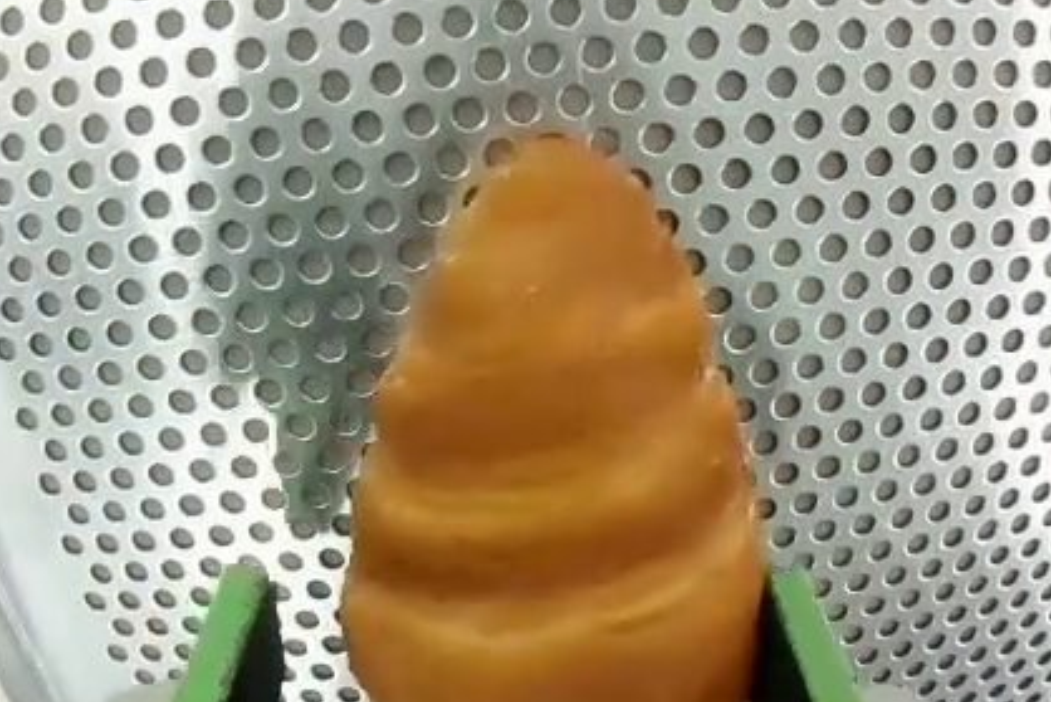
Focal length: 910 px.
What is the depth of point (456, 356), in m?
0.12
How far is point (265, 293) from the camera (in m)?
0.15
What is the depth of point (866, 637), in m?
0.18
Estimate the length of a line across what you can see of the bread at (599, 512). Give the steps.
True size ≈ 5.9 cm
Opposite edges: (359, 480), (758, 533)
Apparent size = sqrt((758 - 359)^2 + (533 - 480)^2) = 403 px
